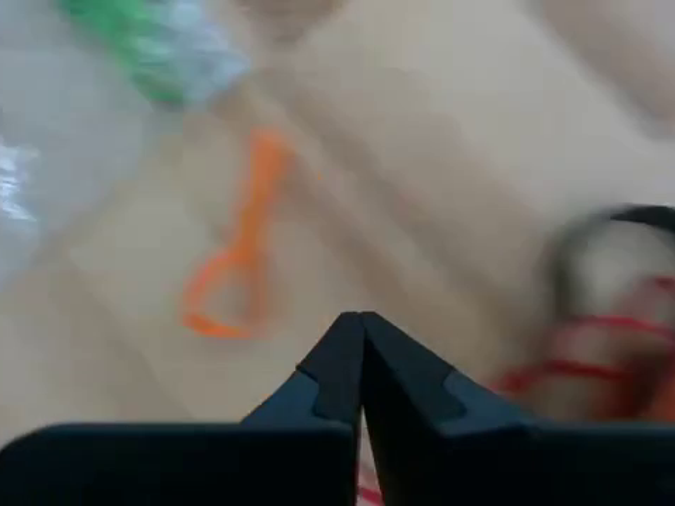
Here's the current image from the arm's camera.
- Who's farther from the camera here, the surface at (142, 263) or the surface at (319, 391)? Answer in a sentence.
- Of the two, the surface at (142, 263) and the surface at (319, 391), the farther is the surface at (142, 263).
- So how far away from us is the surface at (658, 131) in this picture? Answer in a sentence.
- The surface at (658, 131) has a depth from the camera of 5.8 inches.
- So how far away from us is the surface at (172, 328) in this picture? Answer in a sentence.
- As far as I can tell, the surface at (172, 328) is 5.8 inches from the camera.
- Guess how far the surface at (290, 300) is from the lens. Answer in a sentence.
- In this image, the depth of the surface at (290, 300) is roughly 5.8 inches.
